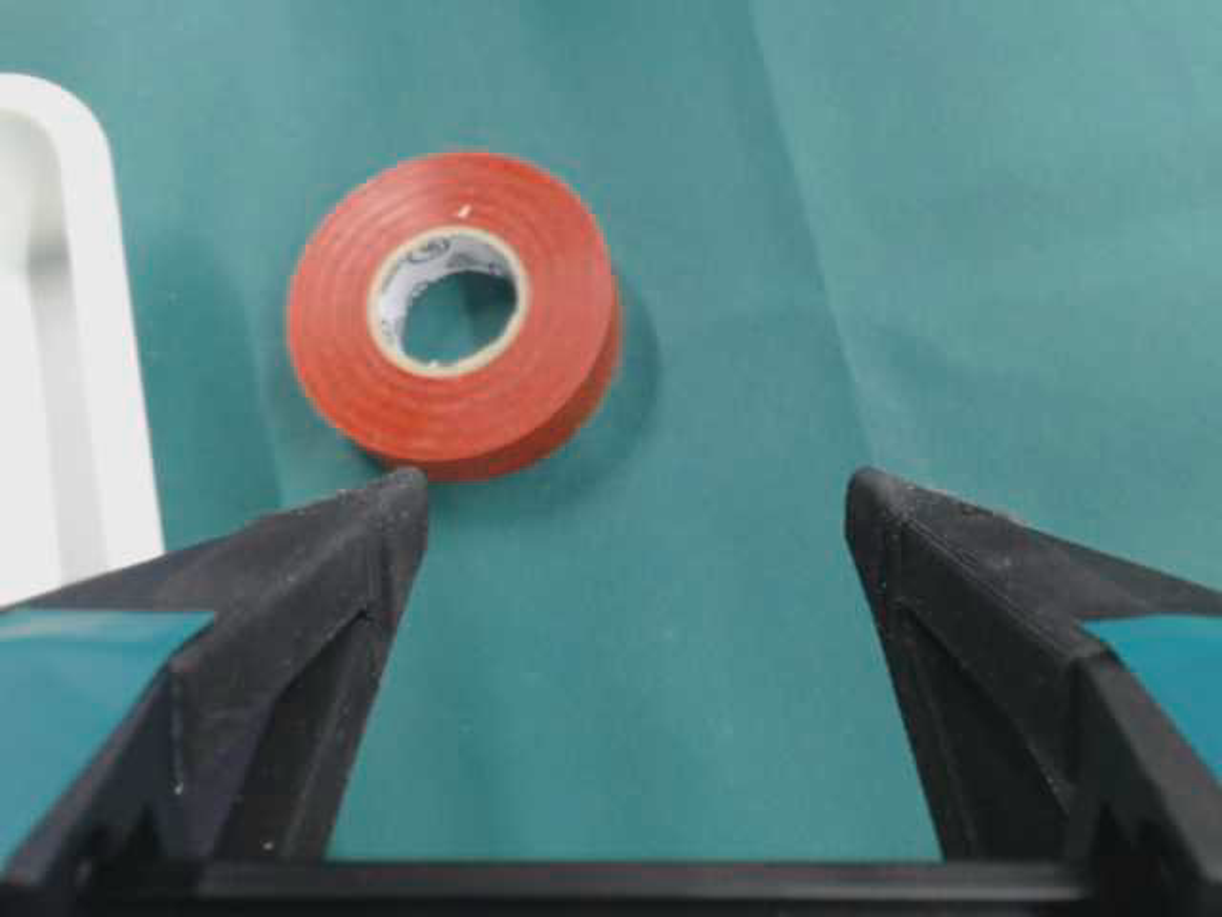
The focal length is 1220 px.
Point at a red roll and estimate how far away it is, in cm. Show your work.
Pixel: (485, 415)
Opposite edges: (289, 316), (619, 316)
Apparent size = 619 - 289 = 330 px
Actual size ~ 7.5 cm
Depth = focal length * actual size / apparent size = 1220 * 7.5 / 330 = 27.7 cm
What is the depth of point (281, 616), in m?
0.11
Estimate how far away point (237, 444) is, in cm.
28.7
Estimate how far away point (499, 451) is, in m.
0.26
